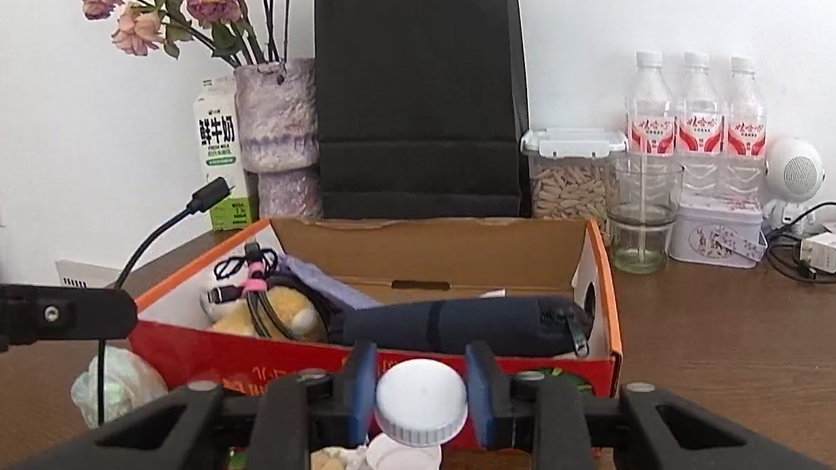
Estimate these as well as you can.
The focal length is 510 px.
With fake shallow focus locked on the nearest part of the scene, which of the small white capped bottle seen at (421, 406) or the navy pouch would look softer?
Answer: the navy pouch
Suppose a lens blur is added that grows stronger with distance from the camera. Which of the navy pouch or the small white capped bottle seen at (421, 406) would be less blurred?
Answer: the small white capped bottle
